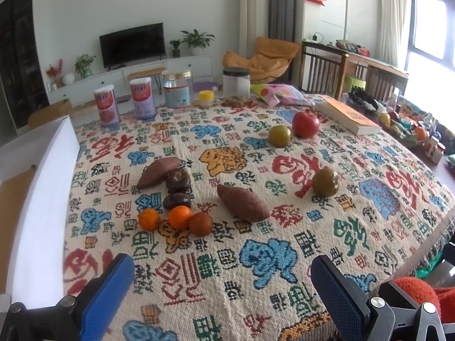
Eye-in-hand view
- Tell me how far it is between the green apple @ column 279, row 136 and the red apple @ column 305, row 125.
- 3.5 inches.
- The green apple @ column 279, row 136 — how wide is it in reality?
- 2.0 inches.
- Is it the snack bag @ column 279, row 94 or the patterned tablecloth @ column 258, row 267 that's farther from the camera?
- The snack bag.
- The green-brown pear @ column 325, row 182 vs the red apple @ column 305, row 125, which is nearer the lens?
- The green-brown pear.
